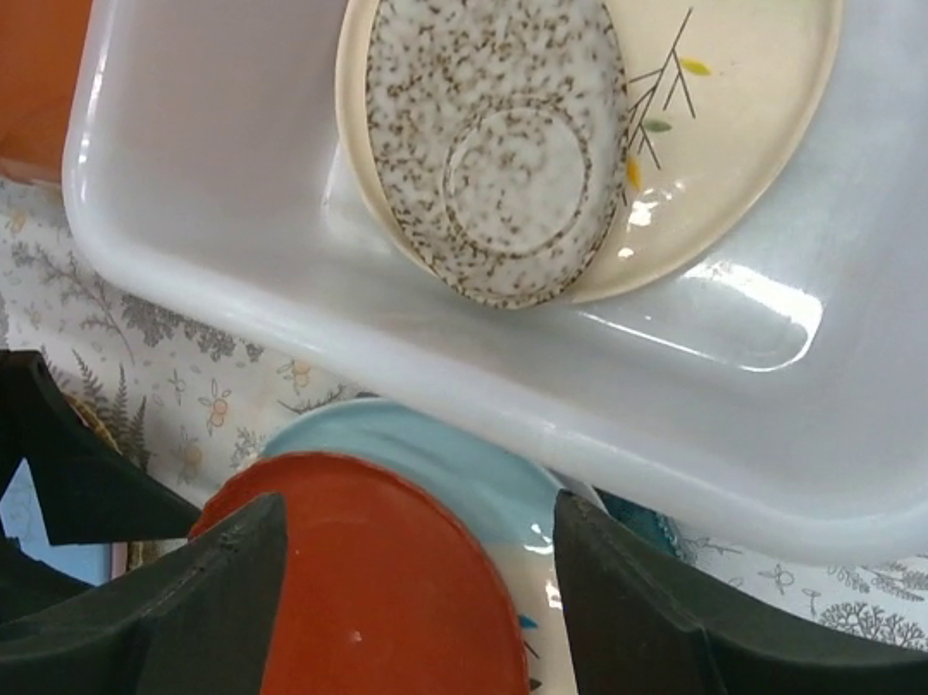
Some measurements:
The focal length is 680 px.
**Question:** In gripper-forward terms, how far away is the speckled grey plate seen at (496, 98) from the tips?
**Answer:** 8.5in ahead.

**Question:** How far forward must the end effector still travel before its fingertips draw level with the light blue plate seen at (86, 563)?
**Answer:** Roughly 4.1in ahead of the tips.

**Question:** The gripper needs to line up with the light blue plate seen at (86, 563); what side-to-side move does that take?
**Answer:** Looks like 7.7in left.

**Question:** Does the speckled grey plate seen at (496, 98) lie left or right of the jaws?
**Answer:** The answer is right.

